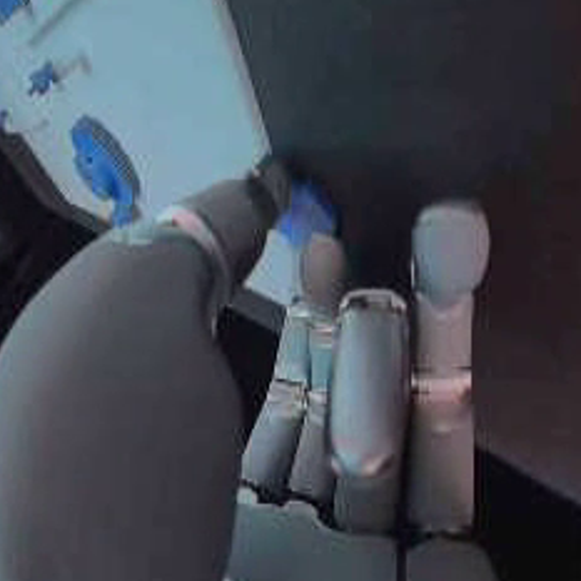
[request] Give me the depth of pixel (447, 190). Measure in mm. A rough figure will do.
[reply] About 98 millimeters
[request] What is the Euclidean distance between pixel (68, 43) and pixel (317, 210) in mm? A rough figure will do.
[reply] About 145 millimeters
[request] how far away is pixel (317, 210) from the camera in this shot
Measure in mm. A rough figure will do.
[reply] About 124 millimeters
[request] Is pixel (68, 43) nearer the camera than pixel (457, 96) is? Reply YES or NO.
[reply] NO
